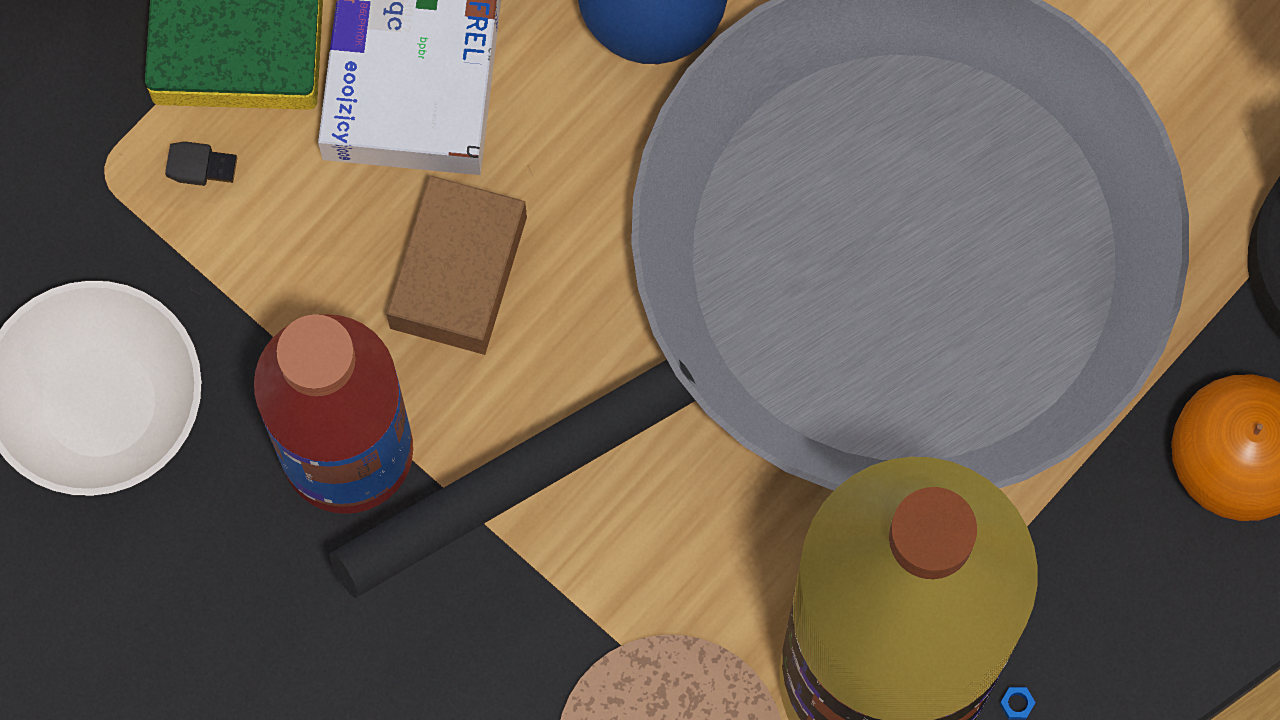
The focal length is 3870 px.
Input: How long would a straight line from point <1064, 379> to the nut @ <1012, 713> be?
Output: 0.5 feet.
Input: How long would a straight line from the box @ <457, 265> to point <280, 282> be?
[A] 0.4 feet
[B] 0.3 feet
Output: [B] 0.3 feet
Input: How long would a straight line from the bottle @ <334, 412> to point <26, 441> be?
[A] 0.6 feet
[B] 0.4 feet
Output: [A] 0.6 feet
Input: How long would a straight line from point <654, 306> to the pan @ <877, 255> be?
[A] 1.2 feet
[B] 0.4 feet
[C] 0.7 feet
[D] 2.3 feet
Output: [B] 0.4 feet
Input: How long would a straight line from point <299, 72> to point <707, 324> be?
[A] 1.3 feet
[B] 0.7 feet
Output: [B] 0.7 feet
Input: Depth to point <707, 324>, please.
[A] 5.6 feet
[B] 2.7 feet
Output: [A] 5.6 feet
